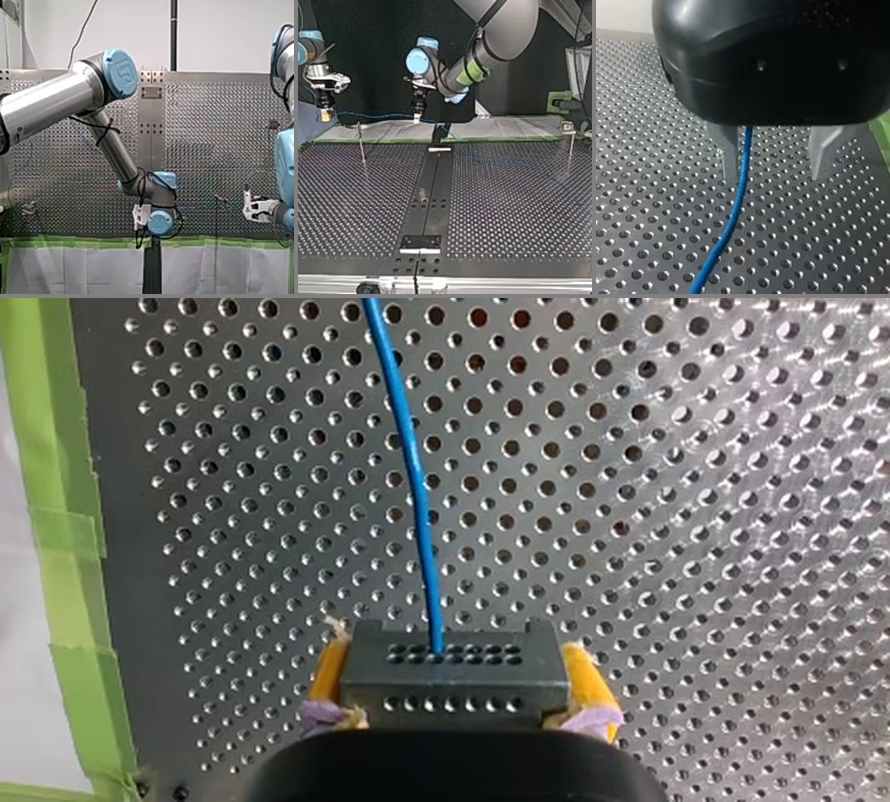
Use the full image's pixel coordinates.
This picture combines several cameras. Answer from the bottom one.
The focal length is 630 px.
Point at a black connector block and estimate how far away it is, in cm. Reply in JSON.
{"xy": [452, 666], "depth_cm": 11.6}
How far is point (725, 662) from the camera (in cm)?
36.1
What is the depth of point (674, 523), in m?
0.330
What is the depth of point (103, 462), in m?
0.346
